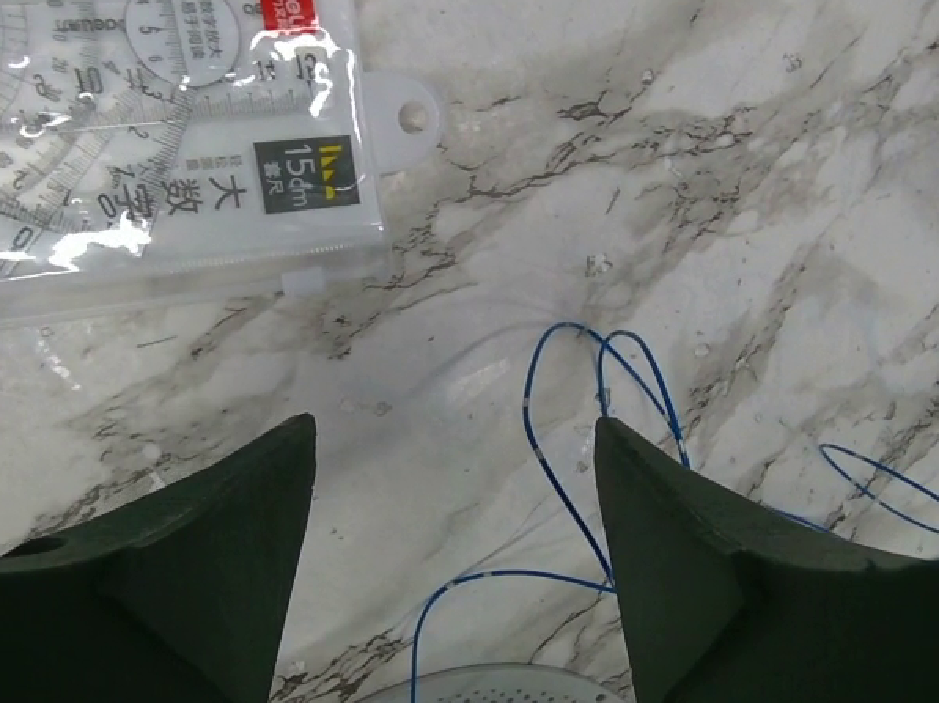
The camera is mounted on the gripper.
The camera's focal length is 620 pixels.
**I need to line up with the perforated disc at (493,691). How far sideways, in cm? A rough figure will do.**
Right: 1 cm.

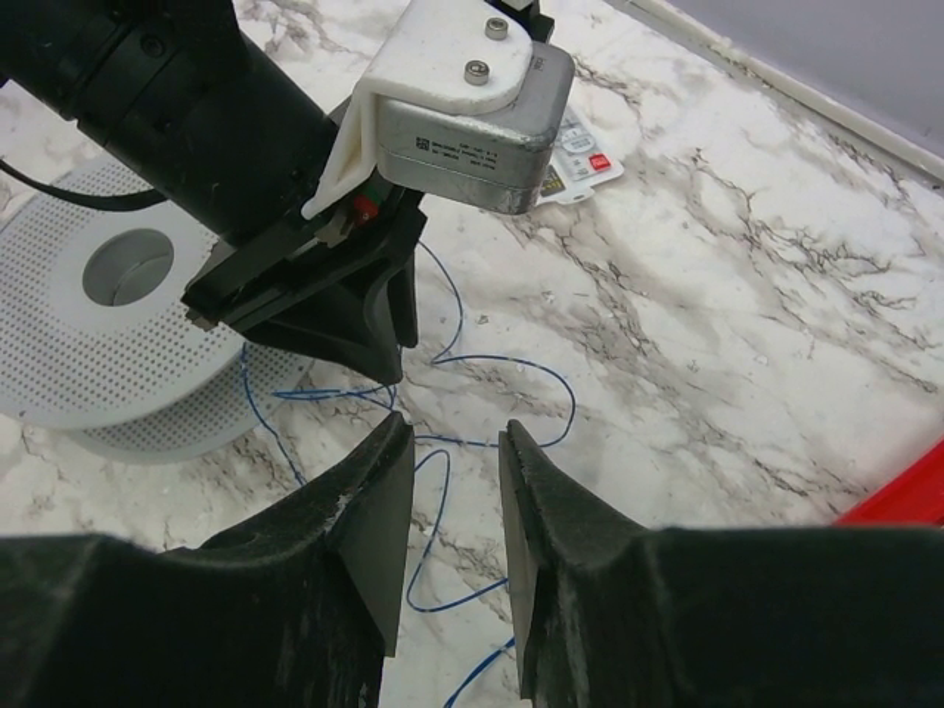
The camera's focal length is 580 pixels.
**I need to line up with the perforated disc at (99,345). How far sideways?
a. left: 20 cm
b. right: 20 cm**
a

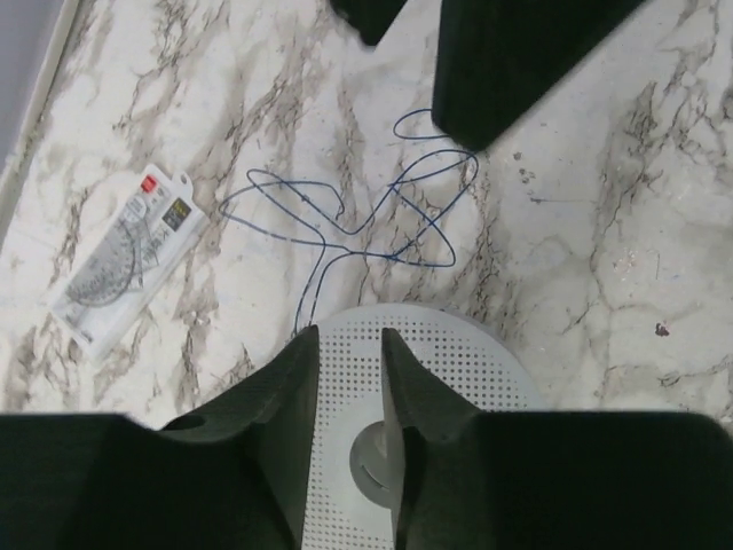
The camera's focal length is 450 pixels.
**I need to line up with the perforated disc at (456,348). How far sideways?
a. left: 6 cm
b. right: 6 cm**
b

